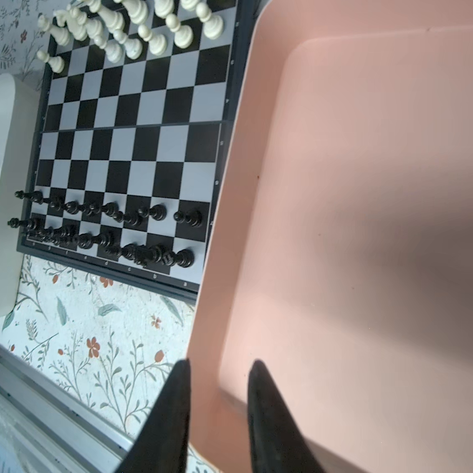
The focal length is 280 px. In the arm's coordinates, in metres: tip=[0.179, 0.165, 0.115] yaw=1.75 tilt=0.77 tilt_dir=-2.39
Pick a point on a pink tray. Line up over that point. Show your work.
Pink tray: at (419, 275)
Where the gripper would land: (291, 320)
Gap right in the image ≈ 0.072 m
Gap up in the image ≈ 0.029 m
Image right, in the arm's axes = (cos(yaw), sin(yaw)) = (cos(1.75), sin(1.75)) = (-0.178, 0.984)
Image up, in the arm's axes = (-sin(yaw), cos(yaw)) = (-0.984, -0.178)
Move = gap right · image right + gap up · image up = 0.072 · (-0.178, 0.984) + 0.029 · (-0.984, -0.178) = (-0.041, 0.066) m
Target = tip + move = (0.179, 0.165) + (-0.041, 0.066) = (0.138, 0.231) m
Length of the move = √((-0.041)² + 0.066²) = 0.078 m
Already lined up (within 0.02 m)? 0.078 ≥ 0.02, so no
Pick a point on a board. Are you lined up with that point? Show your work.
Board: at (135, 122)
Where the gripper would land: (291, 320)
Gap right in the image ≈ -0.123 m
Gap up in the image ≈ 0.148 m
Image right, in the arm's axes = (cos(yaw), sin(yaw)) = (cos(1.75), sin(1.75)) = (-0.178, 0.984)
Image up, in the arm's axes = (-sin(yaw), cos(yaw)) = (-0.984, -0.178)
Move = gap right · image right + gap up · image up = -0.123 · (-0.178, 0.984) + 0.148 · (-0.984, -0.178) = (-0.124, -0.147) m
Target = tip + move = (0.179, 0.165) + (-0.124, -0.147) = (0.055, 0.018) m
Length of the move = √((-0.124)² + (-0.147)²) = 0.192 m
Lined up (within 0.02 m)? 0.192 ≥ 0.02, so no
